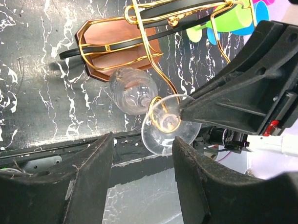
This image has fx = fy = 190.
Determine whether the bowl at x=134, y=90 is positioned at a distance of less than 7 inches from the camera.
no
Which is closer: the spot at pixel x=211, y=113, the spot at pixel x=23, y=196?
The nearer to the camera, of the spot at pixel x=211, y=113 and the spot at pixel x=23, y=196, is the spot at pixel x=23, y=196.
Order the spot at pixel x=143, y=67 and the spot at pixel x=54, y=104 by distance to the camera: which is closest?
Between the spot at pixel x=54, y=104 and the spot at pixel x=143, y=67, the nearer to the camera turns out to be the spot at pixel x=54, y=104.
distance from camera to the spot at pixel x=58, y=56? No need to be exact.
The image puts the spot at pixel x=58, y=56 at a depth of 15 inches.
